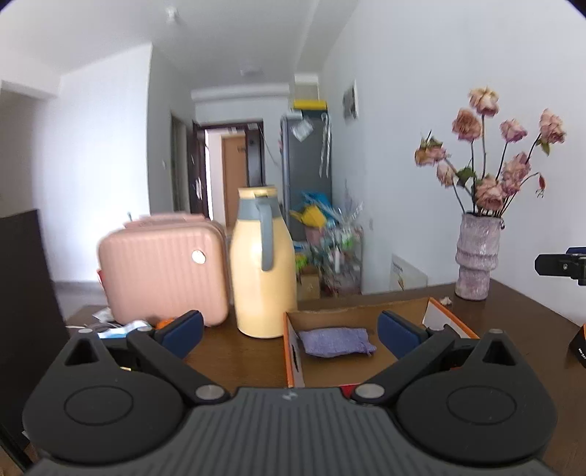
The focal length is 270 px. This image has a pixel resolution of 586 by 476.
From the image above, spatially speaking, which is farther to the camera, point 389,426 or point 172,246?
point 172,246

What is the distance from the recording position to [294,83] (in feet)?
11.215

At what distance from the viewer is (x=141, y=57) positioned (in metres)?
2.122

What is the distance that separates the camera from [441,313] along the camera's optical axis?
1.637 feet

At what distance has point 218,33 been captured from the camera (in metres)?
2.198

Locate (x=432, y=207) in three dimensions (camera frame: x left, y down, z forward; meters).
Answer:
(-0.695, -0.184, 1.221)

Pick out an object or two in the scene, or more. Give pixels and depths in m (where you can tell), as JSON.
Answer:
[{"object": "folded purple knit cloth", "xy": [335, 341], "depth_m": 0.486}, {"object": "open cardboard box", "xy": [293, 352]}]

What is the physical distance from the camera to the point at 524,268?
0.642m

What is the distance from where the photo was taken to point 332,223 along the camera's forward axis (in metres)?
2.518

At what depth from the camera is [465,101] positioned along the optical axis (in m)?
0.826

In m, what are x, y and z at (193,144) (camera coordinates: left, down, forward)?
(1.570, -1.613, 3.991)

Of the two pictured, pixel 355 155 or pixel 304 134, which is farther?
pixel 304 134

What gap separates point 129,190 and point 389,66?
2.610 metres

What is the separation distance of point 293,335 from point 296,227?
9.039 ft

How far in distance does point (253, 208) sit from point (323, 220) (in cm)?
222.1

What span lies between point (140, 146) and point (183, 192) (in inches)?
61.63

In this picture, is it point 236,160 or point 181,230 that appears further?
point 236,160

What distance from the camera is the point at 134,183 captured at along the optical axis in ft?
8.049
